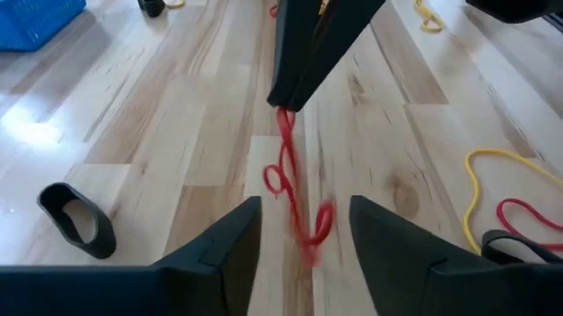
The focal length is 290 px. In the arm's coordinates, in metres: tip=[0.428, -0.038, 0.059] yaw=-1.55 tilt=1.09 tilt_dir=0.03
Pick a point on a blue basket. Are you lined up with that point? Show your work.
Blue basket: at (33, 18)
Where the gripper would land if it went straight down: (303, 276)
Error right in the picture ≈ -0.282 m
Error up in the picture ≈ 0.261 m
Picture right, in the arm's axes = (cos(yaw), sin(yaw)) = (cos(-1.55), sin(-1.55)) = (0.021, -1.000)
Picture up, in the arm's axes = (-sin(yaw), cos(yaw)) = (1.000, 0.021)
Move = error right × picture right + error up × picture up = -0.282 × (0.021, -1.000) + 0.261 × (1.000, 0.021) = (0.255, 0.287) m
New position = tip + move = (0.428, -0.038) + (0.255, 0.287) = (0.683, 0.249) m
Length of the move = √(0.255² + 0.287²) = 0.384 m
Lined up (within 0.02 m)? 0.384 ≥ 0.02, so no
